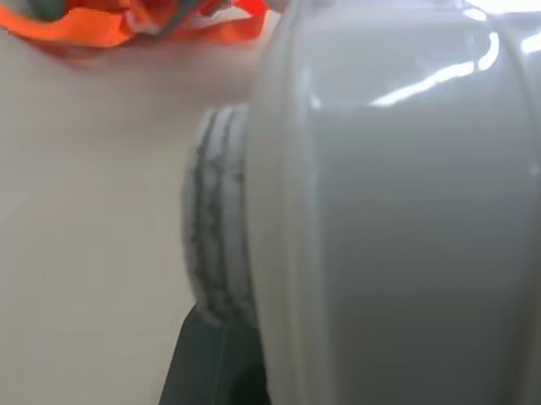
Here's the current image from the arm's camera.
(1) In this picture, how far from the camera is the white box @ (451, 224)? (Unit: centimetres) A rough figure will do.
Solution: 5 centimetres
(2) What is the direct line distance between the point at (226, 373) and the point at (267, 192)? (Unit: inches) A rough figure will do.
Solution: 1 inch
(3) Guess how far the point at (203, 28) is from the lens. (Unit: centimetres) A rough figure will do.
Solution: 41 centimetres
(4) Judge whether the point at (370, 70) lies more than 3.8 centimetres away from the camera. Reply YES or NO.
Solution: YES
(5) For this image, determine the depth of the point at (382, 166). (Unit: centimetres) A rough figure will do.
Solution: 5 centimetres
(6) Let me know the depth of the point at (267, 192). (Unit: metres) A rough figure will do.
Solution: 0.05 metres
